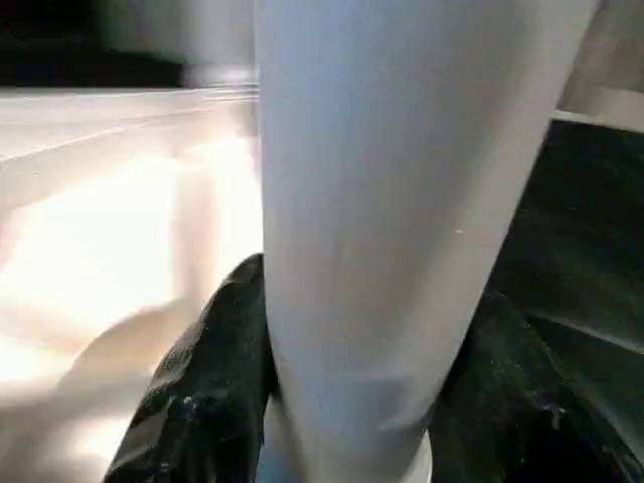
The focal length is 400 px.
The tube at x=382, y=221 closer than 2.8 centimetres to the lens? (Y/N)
N.
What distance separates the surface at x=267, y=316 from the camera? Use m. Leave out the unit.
0.072
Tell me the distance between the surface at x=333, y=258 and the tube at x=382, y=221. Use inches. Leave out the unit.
0.4
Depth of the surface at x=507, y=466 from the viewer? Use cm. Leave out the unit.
6.2
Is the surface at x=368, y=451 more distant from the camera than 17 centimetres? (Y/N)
N.
